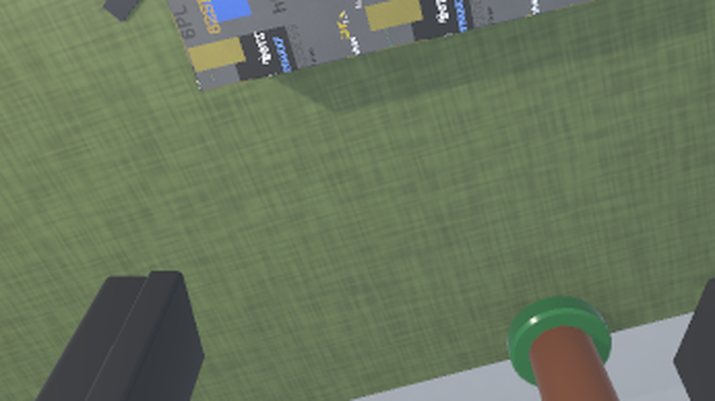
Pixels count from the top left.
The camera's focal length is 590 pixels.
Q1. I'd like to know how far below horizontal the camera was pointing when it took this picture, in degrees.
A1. 63

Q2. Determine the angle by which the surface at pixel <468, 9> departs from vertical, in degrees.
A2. 90

